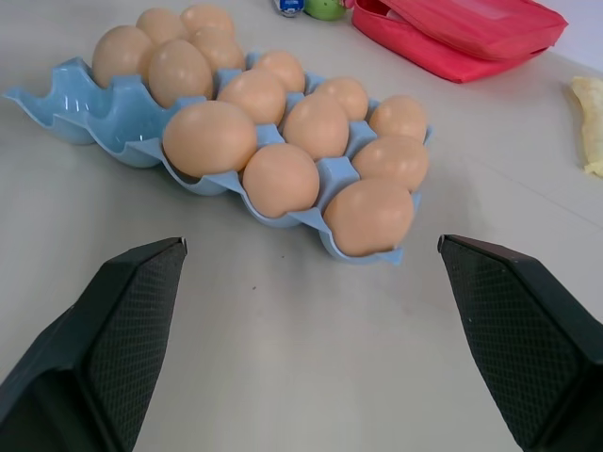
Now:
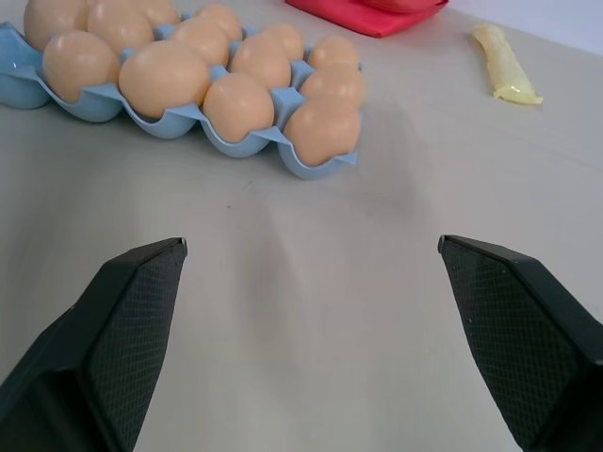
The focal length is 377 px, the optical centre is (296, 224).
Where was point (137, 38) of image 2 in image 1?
[194, 84]
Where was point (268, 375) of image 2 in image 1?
out of view
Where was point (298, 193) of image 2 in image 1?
[332, 275]
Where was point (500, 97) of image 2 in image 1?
[593, 173]
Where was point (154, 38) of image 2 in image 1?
[213, 84]
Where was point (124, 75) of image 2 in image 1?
[168, 135]
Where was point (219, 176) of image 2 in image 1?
[250, 245]
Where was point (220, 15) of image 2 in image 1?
[284, 63]
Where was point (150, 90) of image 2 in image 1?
[190, 153]
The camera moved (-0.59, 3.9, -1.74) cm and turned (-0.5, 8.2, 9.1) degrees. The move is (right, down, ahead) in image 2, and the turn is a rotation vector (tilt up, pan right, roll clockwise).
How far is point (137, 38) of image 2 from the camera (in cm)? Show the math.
Same point in image 1: (194, 84)
Lens distortion: small
With the camera's turn undone = (194, 84) rotated by (0.5, -8.2, -9.1) degrees = (110, 96)
Parallax in y = 96 - 38 = 58 px
Pixels from centre = 96 - 224 = -128 px
Depth = (focal length * move down - pixels from centre * move ahead) / parallax = (377 * 3.9 - (-128) * (-1.74)) / 58 = (1470.3 - 222.72) / 58 = 1247.58 / 58 = 21.5 cm
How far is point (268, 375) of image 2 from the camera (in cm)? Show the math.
Same point in image 1: out of view, so can't triangulate
Depth ≈ 13.6 cm
